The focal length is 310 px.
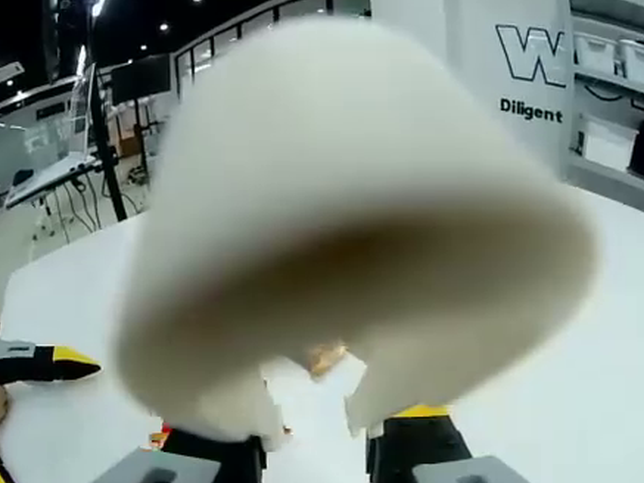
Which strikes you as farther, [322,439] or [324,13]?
[324,13]

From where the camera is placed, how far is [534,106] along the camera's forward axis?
1813 millimetres

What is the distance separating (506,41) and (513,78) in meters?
0.310

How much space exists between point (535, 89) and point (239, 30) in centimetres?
435.6

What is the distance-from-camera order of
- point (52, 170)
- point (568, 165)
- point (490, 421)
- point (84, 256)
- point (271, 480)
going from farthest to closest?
point (568, 165) → point (52, 170) → point (84, 256) → point (490, 421) → point (271, 480)

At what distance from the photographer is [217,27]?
4.128m

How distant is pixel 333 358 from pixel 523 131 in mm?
2518

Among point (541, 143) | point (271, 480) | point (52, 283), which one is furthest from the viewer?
point (541, 143)

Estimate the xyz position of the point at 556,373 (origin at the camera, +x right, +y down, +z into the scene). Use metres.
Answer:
(0.213, 0.118, 0.203)

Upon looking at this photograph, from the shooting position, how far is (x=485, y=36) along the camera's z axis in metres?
1.816

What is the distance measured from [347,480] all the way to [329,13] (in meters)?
4.041

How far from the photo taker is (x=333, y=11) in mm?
2941

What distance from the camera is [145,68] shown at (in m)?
2.006

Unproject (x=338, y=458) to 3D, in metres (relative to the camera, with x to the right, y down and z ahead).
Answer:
(0.012, 0.144, 0.170)

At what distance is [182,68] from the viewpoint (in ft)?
16.207

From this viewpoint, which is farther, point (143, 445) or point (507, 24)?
point (507, 24)

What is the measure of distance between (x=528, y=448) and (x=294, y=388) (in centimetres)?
19.1

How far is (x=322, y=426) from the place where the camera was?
19.4 cm

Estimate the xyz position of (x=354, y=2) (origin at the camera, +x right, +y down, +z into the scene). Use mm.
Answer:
(397, -2696, 2727)

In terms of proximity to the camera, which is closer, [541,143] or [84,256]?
[84,256]

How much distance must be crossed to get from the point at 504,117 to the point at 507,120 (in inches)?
1.30

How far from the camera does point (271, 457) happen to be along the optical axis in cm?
17.0

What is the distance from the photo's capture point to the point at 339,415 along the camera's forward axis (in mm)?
201
